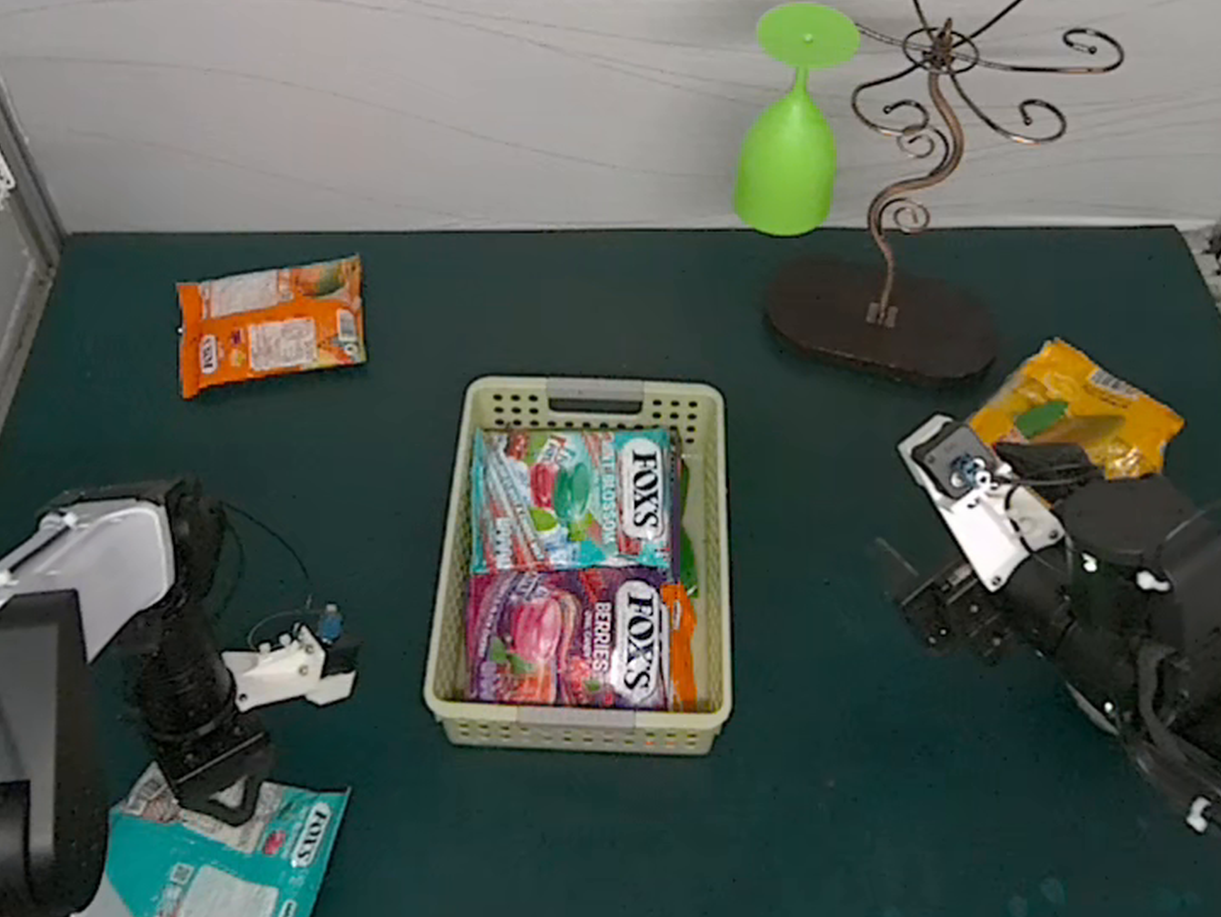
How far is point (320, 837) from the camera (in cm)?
84.7
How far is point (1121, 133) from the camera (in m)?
1.199
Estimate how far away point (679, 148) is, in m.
1.181
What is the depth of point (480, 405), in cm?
102.4
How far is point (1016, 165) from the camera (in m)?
1.211
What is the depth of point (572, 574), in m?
0.942
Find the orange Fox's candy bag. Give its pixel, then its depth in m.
(242, 324), 1.151 m
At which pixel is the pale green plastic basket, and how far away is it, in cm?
(582, 562), 93.9 cm
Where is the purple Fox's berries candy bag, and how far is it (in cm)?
(579, 637), 90.6 cm
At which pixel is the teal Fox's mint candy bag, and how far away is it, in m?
(546, 499), 0.968 m
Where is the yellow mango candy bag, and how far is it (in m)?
(1056, 397), 1.065 m
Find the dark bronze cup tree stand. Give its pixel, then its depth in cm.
(871, 322), 117.4 cm
